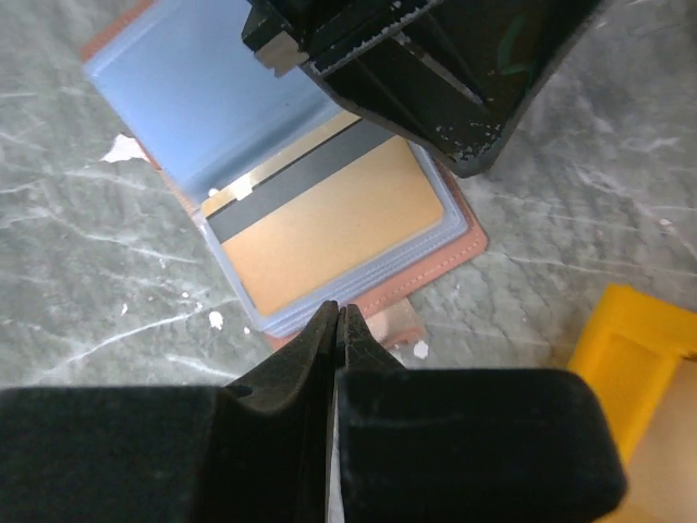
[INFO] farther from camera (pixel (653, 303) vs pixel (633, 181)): pixel (633, 181)
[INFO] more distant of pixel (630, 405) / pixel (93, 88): pixel (93, 88)
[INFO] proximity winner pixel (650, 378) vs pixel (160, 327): pixel (650, 378)
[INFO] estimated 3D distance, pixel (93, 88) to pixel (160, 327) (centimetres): 11.2
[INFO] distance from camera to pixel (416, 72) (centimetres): 10.5
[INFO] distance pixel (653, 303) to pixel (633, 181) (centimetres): 5.6
